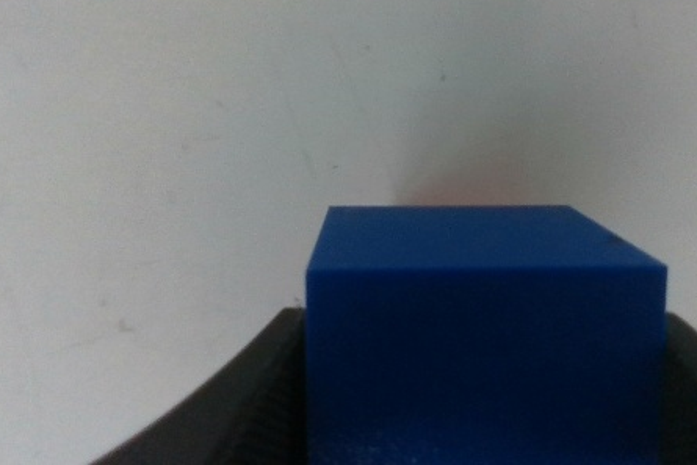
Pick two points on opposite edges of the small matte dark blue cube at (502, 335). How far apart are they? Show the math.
True size ≈ 5.5 cm
Endpoints: (307, 335), (663, 335)
Size in the image = 663 - 307 = 356 px
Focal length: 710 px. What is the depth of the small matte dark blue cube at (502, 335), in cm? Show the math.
Distance = focal length × true size / size in the image = 710 × 5.5 / 356 = 11.0 cm
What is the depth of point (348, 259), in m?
0.122
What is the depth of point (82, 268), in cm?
24.4
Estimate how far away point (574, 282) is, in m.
0.116
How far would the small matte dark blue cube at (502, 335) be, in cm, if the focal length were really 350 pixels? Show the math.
Distance = focal length × true size / size in the image = 350 × 5.5 / 356 = 5.4 cm
